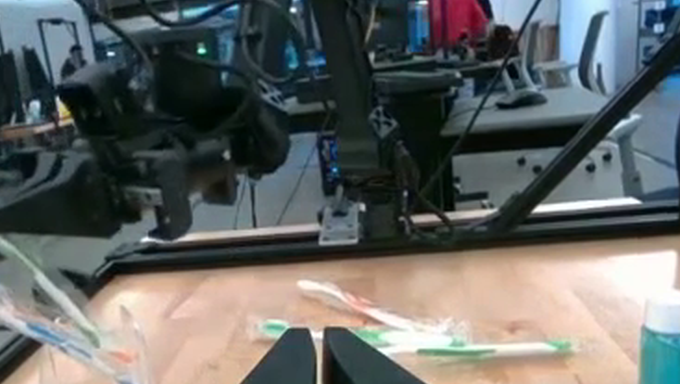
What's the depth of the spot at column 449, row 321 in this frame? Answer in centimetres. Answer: about 55.8 cm
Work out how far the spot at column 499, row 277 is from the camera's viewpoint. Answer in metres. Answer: about 0.658 m
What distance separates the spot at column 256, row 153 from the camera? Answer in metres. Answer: about 0.515 m
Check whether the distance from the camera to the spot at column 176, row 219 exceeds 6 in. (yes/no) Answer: yes
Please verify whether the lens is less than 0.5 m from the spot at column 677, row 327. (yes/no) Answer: yes
